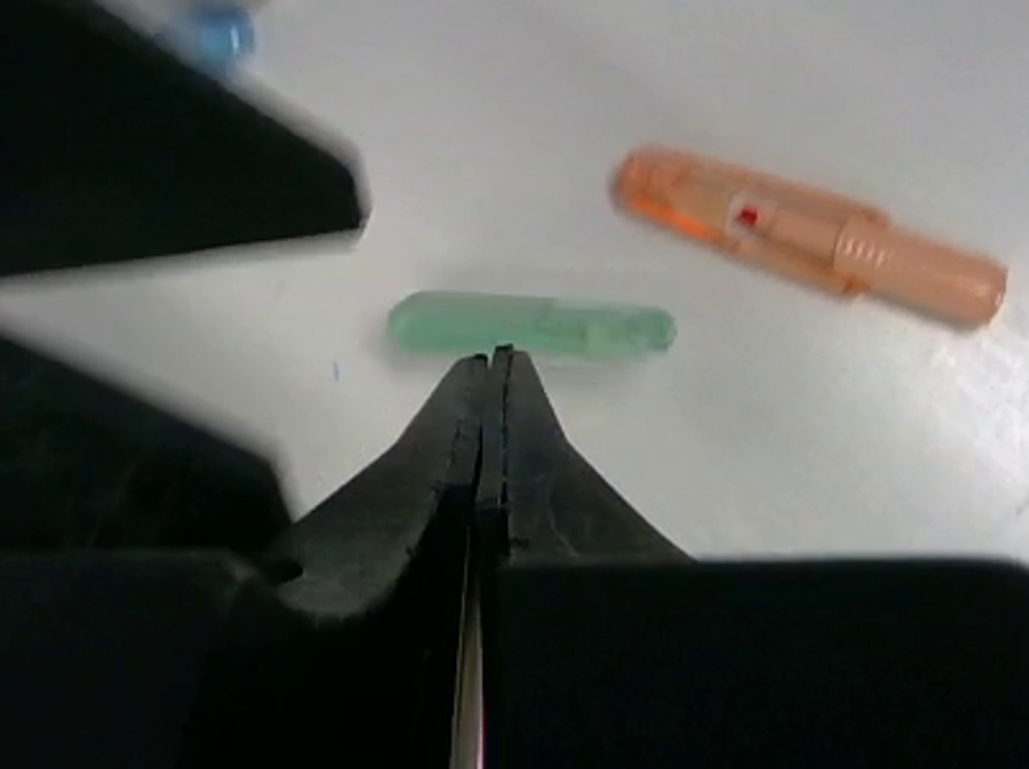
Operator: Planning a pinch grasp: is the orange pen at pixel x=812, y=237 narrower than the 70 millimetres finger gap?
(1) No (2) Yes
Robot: (2) Yes
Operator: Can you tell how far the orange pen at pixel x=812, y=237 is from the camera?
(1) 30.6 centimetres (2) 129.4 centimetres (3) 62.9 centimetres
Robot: (1) 30.6 centimetres
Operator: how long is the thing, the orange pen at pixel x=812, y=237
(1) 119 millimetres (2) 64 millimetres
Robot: (1) 119 millimetres
